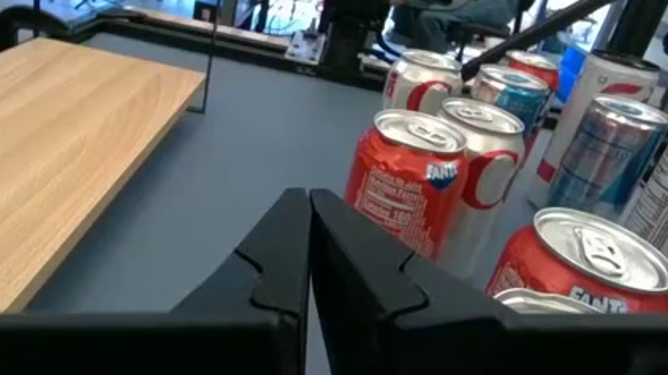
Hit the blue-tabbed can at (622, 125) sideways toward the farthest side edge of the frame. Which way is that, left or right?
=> Left
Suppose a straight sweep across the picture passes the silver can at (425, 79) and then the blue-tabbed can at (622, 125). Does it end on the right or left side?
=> Right
